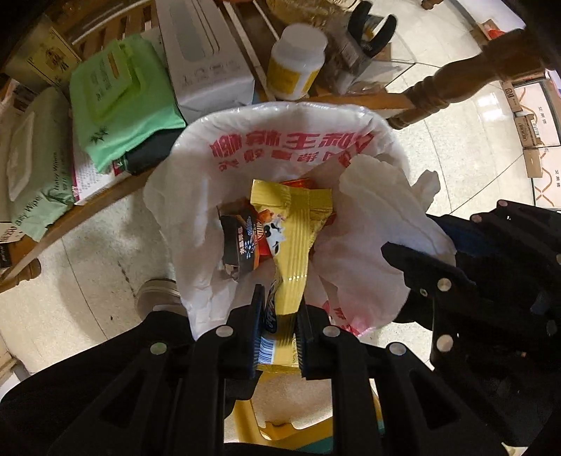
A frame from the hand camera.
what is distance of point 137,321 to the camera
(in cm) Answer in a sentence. The photo places point 137,321 at a depth of 37.4 centimeters.
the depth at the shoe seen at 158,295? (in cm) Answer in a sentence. The camera sees the shoe seen at 158,295 at a depth of 32.7 centimeters.
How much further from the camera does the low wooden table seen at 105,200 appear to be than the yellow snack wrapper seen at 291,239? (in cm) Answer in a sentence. How much farther the low wooden table seen at 105,200 is than the yellow snack wrapper seen at 291,239 from the camera: 10.0 centimeters.
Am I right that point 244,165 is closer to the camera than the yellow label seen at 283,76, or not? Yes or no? No.
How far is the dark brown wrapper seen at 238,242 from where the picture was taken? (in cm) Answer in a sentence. Relative to the camera, the dark brown wrapper seen at 238,242 sits at a depth of 29.3 centimeters.
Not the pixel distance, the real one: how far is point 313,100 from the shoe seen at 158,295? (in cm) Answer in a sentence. Going straight from point 313,100 to the shoe seen at 158,295 covers 38.1 centimeters.
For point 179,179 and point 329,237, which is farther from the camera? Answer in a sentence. When point 179,179 and point 329,237 are compared by camera distance, the farther is point 329,237.
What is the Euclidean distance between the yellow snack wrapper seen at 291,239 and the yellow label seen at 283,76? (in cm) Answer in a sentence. distance from the yellow snack wrapper seen at 291,239 to the yellow label seen at 283,76 is roughly 16.7 centimeters
